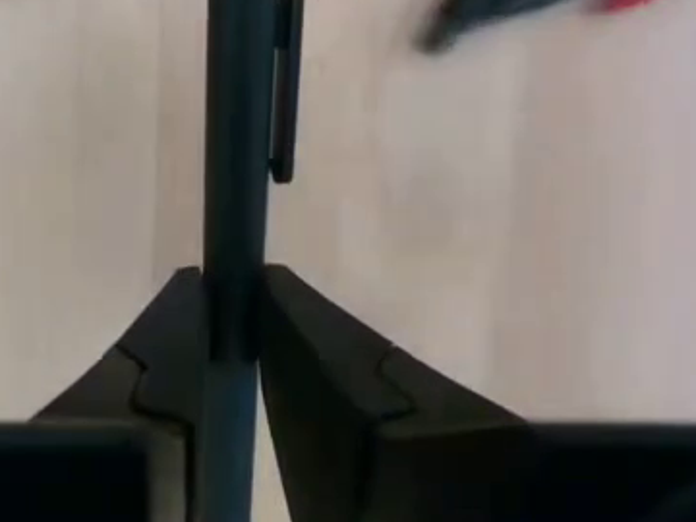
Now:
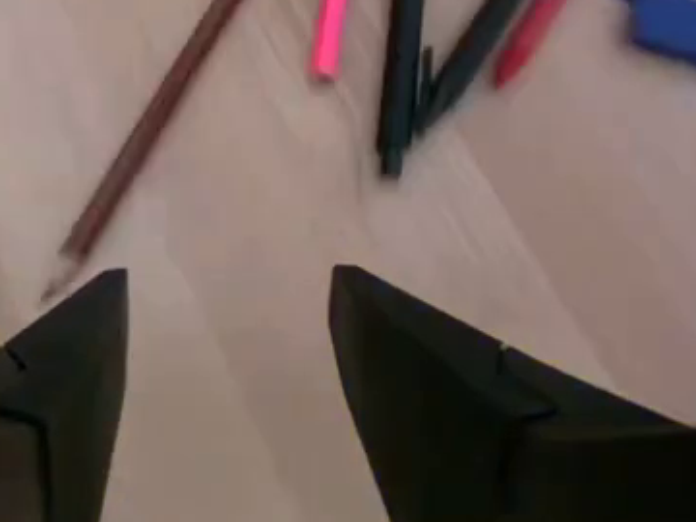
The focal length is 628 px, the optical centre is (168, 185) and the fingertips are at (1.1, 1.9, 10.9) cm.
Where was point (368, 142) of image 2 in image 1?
[431, 4]
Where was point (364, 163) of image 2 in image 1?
[412, 24]
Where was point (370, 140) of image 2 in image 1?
[434, 3]
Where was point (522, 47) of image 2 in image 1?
out of view
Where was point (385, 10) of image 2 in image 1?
out of view
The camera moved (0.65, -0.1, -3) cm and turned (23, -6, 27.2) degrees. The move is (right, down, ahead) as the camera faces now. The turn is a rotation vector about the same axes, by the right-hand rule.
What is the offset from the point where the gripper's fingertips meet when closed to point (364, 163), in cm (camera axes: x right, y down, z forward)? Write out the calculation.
In image 1: (412, 24)
Lens distortion: small
Without the rotation = (412, 24) rotated by (-23, 6, -27.2) degrees = (431, 162)
Shift in x = 431 - 364 = 67 px
Pixels from centre = 431 - 168 = 263 px
Depth = (focal length * move right - pixels from centre * move ahead) / shift = (628 * 0.65 - 263 * (-3)) / 67 = (408.2 - (-789)) / 67 = 1197.2 / 67 = 17.9 cm
Right of the camera = (x - centre x) * depth / focal length = (364 - 168) * 17.9 / 628 = 5.6 cm
Down from the camera = (y - centre y) * depth / focal length = (163 - 185) * 17.9 / 628 = -0.6 cm
Offset = (right, down, depth) - fingertips = (5.6, -0.6, 17.9) - (1.1, 1.9, 10.9) = (4.5, -2.5, 7.0) cm
Would closing now pinch that exact spot? no
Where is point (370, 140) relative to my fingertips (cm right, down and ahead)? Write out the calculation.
In image 1: (434, 3)
Lens distortion: small
Without the rotation = (434, 3) rotated by (-23, 6, -27.2) degrees = (438, 136)
Shift in x = 438 - 370 = 68 px
Pixels from centre = 438 - 168 = 270 px
Depth = (focal length * move right - pixels from centre * move ahead) / shift = (628 * 0.65 - 270 * (-3)) / 68 = (408.2 - (-810)) / 68 = 1218.2 / 68 = 17.9 cm
Right of the camera = (x - centre x) * depth / focal length = (370 - 168) * 17.9 / 628 = 5.8 cm
Down from the camera = (y - centre y) * depth / focal length = (140 - 185) * 17.9 / 628 = -1.3 cm
Offset = (right, down, depth) - fingertips = (5.8, -1.3, 17.9) - (1.1, 1.9, 10.9) = (4.7, -3.2, 7.0) cm
Would closing now pinch that exact spot? no
